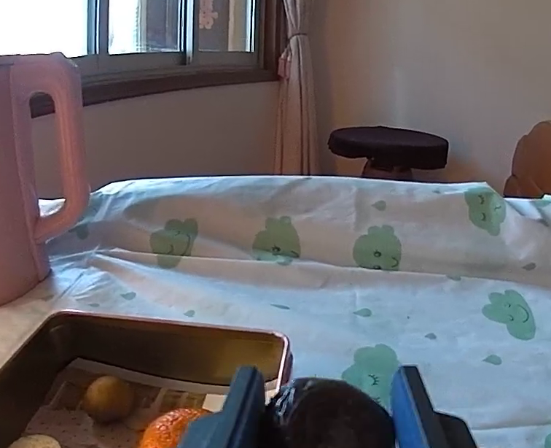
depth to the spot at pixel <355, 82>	252.5 cm
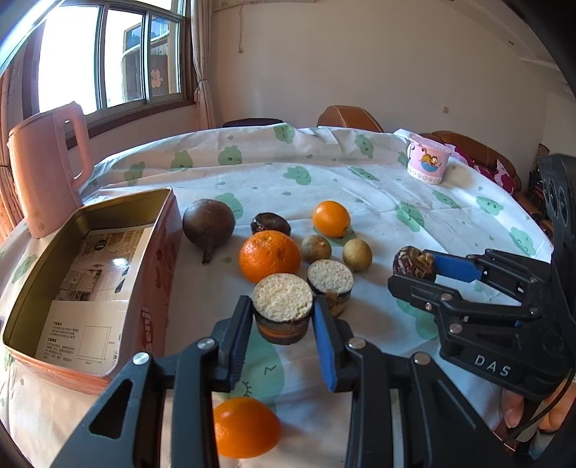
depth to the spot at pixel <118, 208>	20.5 cm
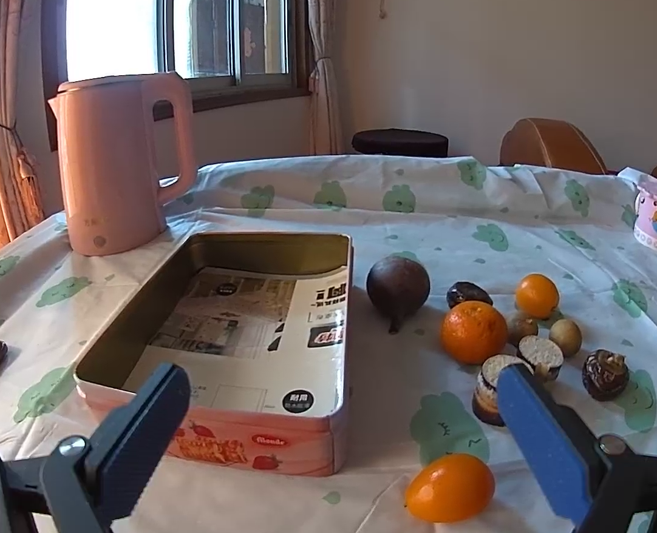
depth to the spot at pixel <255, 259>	34.0 cm
